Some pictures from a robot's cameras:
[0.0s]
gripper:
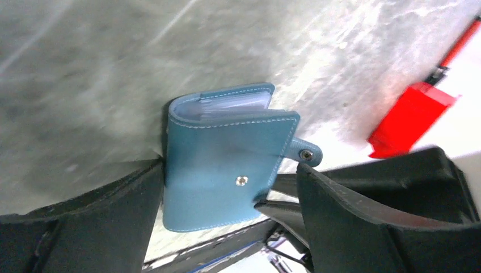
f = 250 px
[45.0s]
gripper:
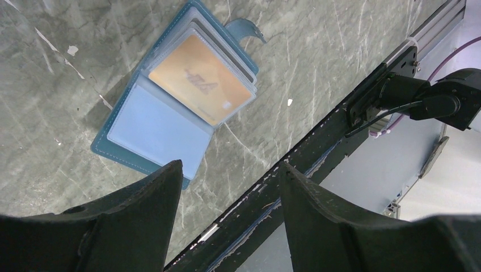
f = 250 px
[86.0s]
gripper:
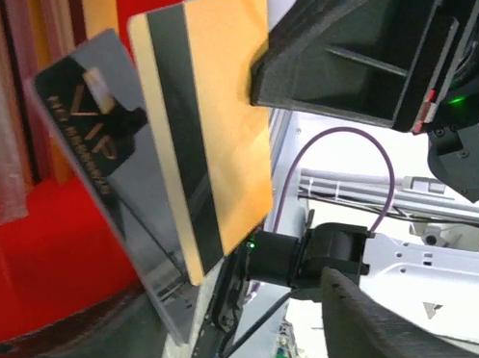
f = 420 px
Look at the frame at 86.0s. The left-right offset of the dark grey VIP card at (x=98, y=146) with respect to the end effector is 3.5 cm left.
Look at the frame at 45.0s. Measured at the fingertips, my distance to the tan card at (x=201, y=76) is 10.5 cm.
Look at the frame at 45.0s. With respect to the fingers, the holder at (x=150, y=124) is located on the left.
